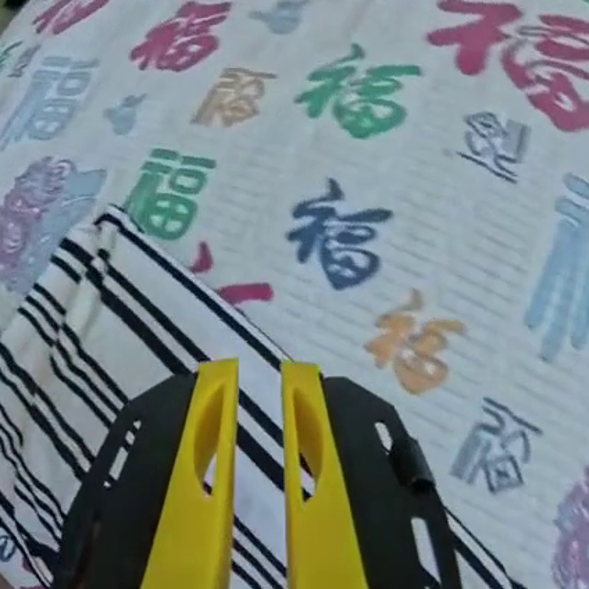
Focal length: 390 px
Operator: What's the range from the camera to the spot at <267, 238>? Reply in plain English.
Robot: The depth is 30.5 centimetres.
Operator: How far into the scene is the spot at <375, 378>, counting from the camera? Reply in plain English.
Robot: I'd estimate 26.3 centimetres.
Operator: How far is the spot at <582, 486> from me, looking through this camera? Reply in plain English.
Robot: I'd say 21.5 centimetres.
